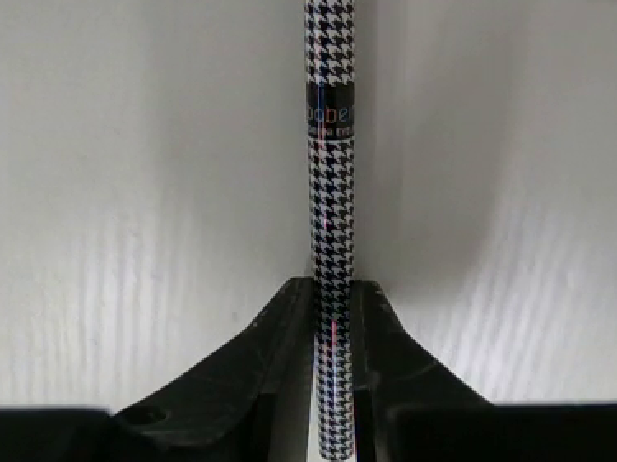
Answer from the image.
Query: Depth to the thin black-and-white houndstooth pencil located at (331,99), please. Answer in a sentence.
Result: The thin black-and-white houndstooth pencil located at (331,99) has a depth from the camera of 0.128 m.
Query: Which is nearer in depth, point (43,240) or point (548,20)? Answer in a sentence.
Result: Looking at point (43,240) and point (548,20), what sits nearer the lens is point (548,20).
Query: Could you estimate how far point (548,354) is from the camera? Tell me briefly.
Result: In camera coordinates, point (548,354) has a depth of 0.150 m.
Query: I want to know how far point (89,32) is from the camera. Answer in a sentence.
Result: As far as I can tell, point (89,32) is 0.139 m from the camera.
